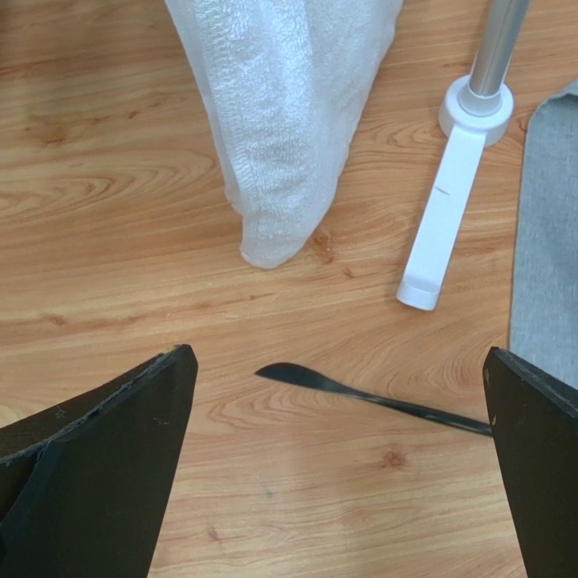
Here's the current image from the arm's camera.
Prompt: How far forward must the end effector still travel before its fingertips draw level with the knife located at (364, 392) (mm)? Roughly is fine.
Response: 107

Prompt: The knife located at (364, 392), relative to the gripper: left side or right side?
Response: right

